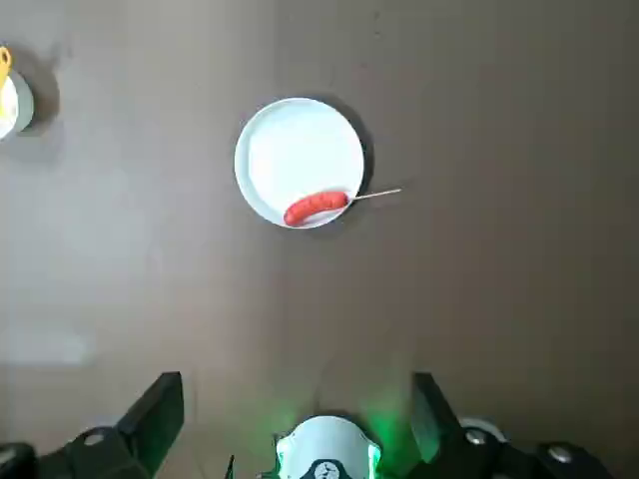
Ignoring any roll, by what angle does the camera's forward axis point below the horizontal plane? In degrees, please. 74
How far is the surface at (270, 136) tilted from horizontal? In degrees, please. 2
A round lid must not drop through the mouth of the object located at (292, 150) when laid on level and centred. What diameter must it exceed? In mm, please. 174
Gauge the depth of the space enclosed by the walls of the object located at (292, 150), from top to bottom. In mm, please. 12
